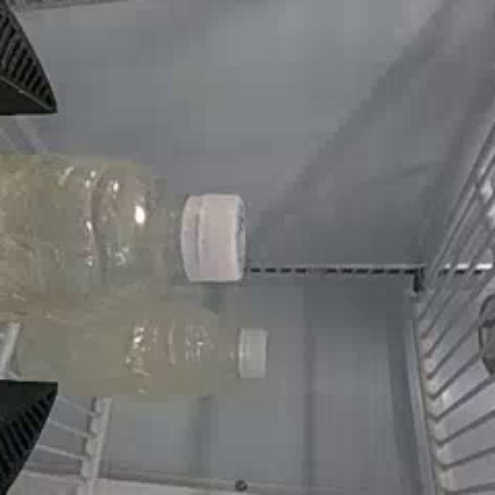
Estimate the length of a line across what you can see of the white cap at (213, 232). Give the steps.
Real span ≈ 3.0 cm
Edge pixels: (213, 194), (213, 281)
Apparent span = 281 - 194 = 87 px
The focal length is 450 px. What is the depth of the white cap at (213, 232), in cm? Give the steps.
Depth = focal length × real span / apparent span = 450 × 3.0 / 87 = 15.5 cm
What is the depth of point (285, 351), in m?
0.425
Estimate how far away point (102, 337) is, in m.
0.270
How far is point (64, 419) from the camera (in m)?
0.399
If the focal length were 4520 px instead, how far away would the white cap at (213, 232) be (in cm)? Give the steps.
Depth = focal length × real span / apparent span = 4520 × 3.0 / 87 = 155.9 cm
